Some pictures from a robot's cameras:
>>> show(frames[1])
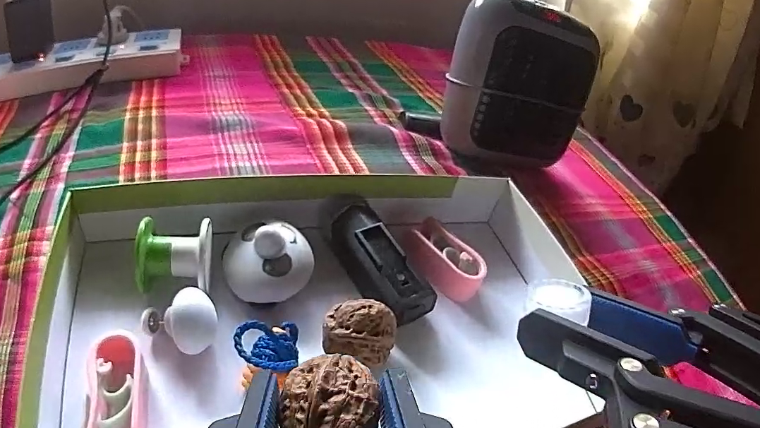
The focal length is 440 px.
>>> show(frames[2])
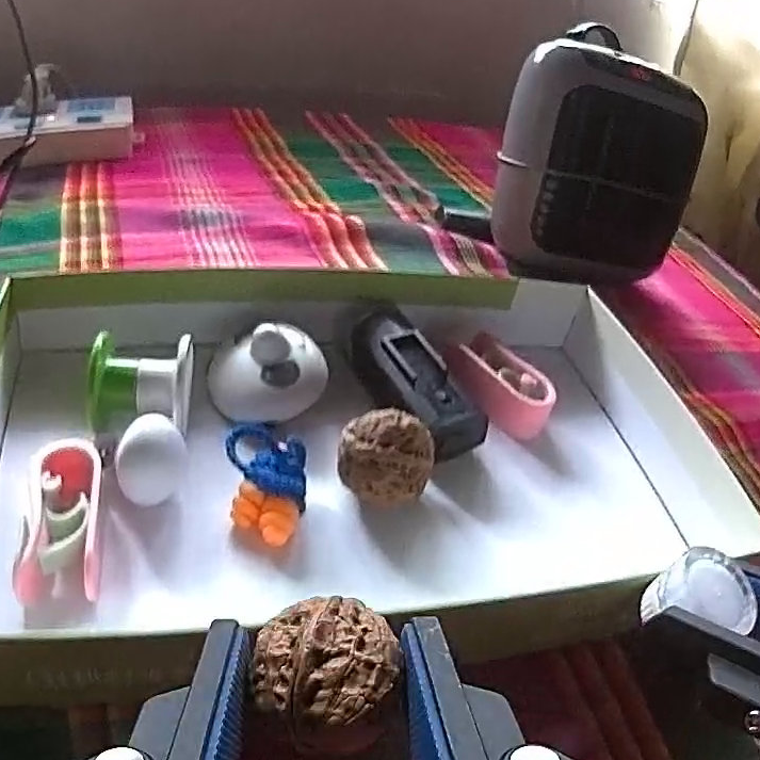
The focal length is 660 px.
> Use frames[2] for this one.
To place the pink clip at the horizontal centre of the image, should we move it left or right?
Left.
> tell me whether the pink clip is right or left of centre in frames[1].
Left.
